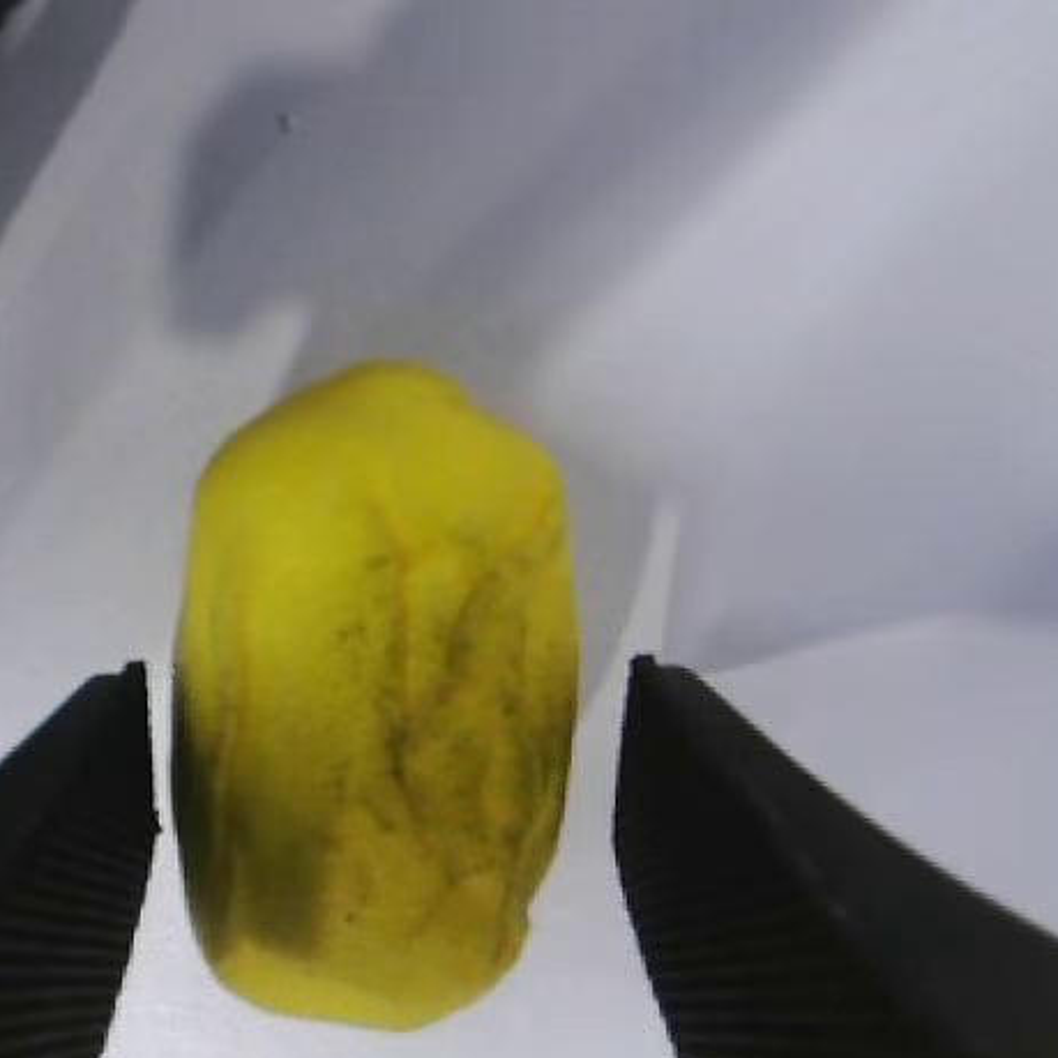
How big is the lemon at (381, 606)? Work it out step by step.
Actual size ≈ 7.0 cm
Edge pixels: (352, 1021), (399, 366)
Apparent size = sqrt((399 - 352)^2 + (1021 - 366)^2) = 657 px
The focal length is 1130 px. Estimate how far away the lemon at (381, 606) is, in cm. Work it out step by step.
Distance = focal length * actual size / apparent size = 1130 * 7.0 / 657 = 12.0 cm
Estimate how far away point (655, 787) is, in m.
0.107
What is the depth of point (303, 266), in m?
0.150
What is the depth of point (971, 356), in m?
0.142
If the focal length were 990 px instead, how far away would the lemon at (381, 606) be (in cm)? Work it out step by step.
Distance = focal length * actual size / apparent size = 990 * 7.0 / 657 = 10.5 cm
